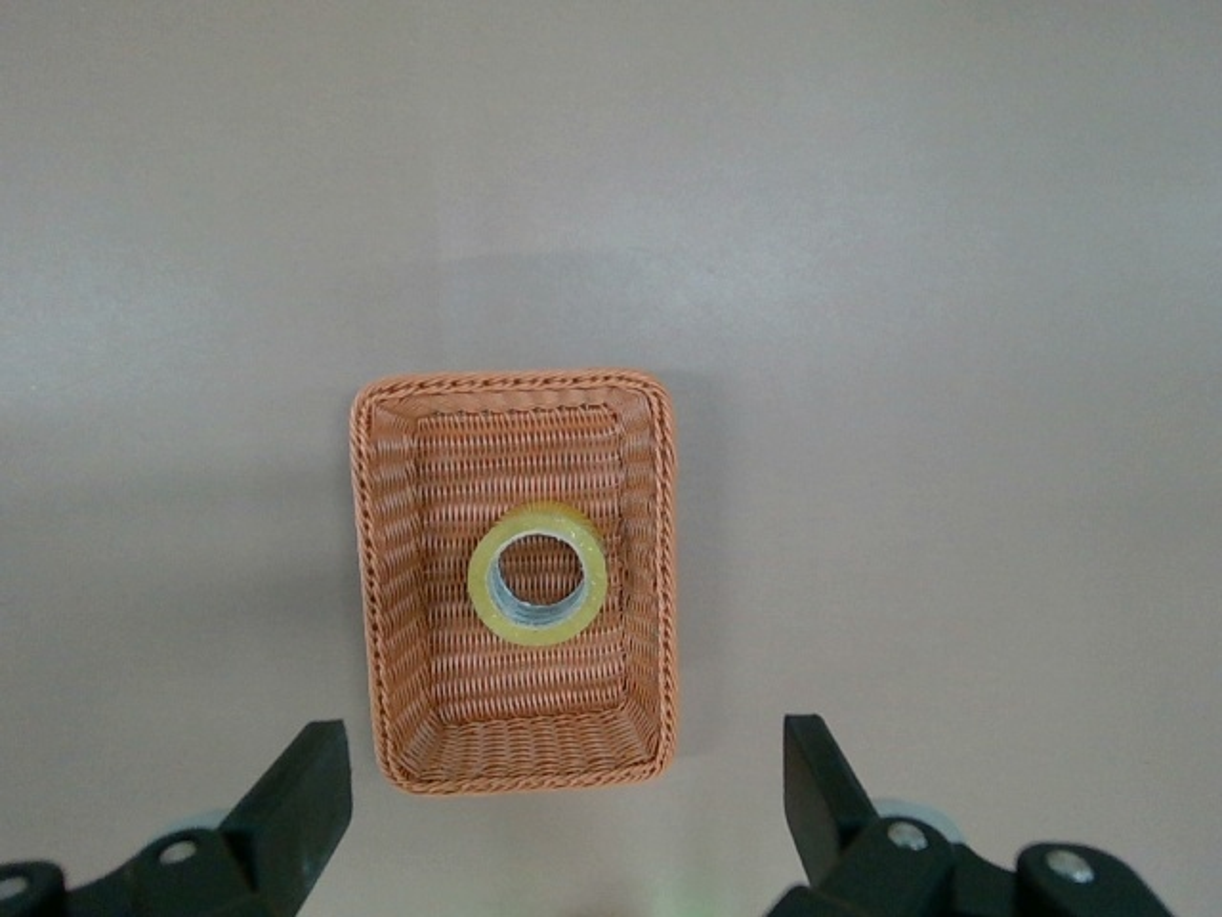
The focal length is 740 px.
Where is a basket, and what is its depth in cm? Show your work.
Location: (478, 711)
Edge pixels: (510, 374), (524, 790)
Span in pixels = sqrt((524 - 510)**2 + (790 - 374)**2) = 416 px
Real span ~ 34.4 cm
Distance = focal length * real span / span in pixels = 740 * 34.4 / 416 = 61.2 cm
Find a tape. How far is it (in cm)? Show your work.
Location: (531, 625)
Edge pixels: (537, 503), (537, 644)
Span in pixels = 644 - 503 = 141 px
Real span ~ 11.5 cm
Distance = focal length * real span / span in pixels = 740 * 11.5 / 141 = 60.4 cm
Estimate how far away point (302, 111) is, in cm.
56.9
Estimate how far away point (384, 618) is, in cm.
58.6
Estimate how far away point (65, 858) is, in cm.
64.8
